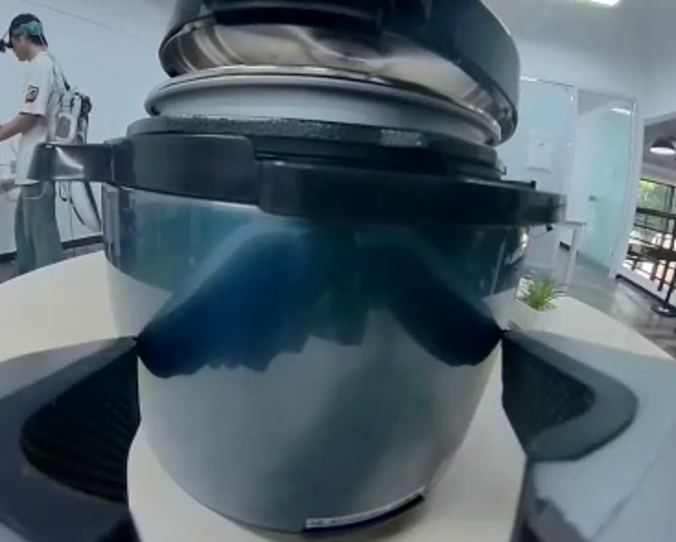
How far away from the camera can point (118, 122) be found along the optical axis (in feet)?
6.982

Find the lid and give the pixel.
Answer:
(345, 0)

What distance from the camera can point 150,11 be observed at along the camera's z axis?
5.983 feet

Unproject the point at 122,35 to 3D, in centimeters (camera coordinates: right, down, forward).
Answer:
(-223.2, -224.2, 171.5)

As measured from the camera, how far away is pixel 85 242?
222.7cm

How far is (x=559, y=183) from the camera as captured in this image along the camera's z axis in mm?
2930

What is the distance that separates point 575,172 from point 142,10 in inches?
224.63

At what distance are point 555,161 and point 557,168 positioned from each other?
0.100 metres

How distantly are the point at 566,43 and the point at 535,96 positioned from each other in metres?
0.957

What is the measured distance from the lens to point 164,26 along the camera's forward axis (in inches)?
81.55

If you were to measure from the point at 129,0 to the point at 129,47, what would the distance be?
0.523 metres

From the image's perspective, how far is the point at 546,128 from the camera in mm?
2749

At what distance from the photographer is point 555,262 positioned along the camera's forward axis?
3287 mm

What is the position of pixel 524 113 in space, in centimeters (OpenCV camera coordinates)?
(243.3, -191.4, 278.1)

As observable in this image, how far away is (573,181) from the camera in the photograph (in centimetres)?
296.0
